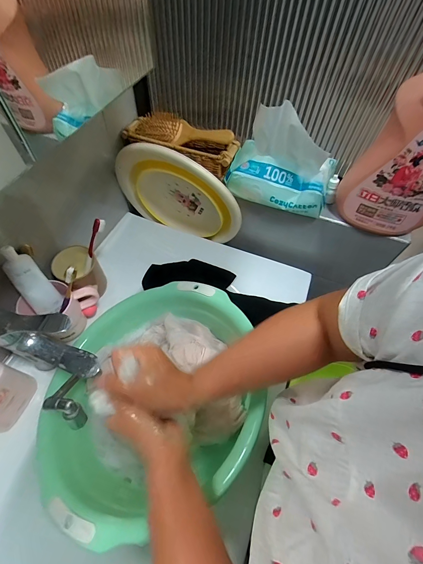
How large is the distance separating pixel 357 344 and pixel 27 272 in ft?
1.519

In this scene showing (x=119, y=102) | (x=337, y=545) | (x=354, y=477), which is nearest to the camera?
(x=337, y=545)

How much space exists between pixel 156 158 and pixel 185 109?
187mm

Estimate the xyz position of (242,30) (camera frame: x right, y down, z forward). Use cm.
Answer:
(5.2, -42.6, 46.4)

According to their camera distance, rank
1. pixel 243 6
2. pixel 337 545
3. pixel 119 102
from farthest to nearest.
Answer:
1. pixel 119 102
2. pixel 243 6
3. pixel 337 545

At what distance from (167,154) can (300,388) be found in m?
0.440

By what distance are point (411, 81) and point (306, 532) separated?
0.531 meters

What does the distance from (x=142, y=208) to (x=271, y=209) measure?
326mm

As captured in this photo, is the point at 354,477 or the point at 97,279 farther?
the point at 97,279

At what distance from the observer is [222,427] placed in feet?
1.516

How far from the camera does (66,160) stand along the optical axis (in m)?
0.633

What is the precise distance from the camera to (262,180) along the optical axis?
52.4 cm

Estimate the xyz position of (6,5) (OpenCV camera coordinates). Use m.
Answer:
(-0.378, -0.510, 0.506)

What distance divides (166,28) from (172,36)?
0.053ft

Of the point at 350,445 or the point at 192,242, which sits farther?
the point at 192,242

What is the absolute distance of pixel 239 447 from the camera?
1.156 feet

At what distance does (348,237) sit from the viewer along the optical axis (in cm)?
57.3

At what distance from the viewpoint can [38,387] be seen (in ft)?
1.596

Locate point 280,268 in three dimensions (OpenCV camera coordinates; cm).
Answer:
(16.3, -3.3, 65.4)

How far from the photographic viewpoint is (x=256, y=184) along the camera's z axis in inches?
20.88

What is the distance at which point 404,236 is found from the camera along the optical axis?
52.5 centimetres

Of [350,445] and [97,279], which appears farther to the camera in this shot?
[97,279]

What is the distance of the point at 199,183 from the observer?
521 mm
